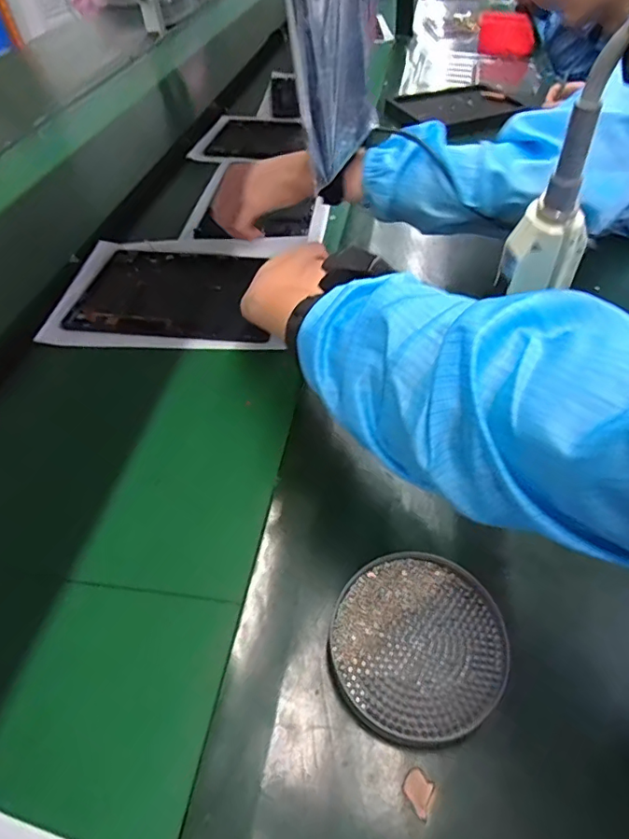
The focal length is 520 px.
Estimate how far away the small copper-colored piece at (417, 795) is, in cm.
30.1
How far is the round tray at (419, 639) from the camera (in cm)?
34.5
